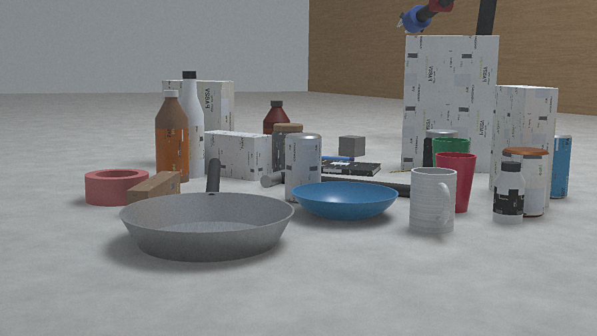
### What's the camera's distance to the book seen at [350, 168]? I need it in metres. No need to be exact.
1.4

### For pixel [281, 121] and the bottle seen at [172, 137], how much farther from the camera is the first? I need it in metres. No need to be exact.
0.2

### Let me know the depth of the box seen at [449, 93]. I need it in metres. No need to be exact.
1.4

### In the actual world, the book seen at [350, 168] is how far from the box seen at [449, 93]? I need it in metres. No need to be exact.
0.3

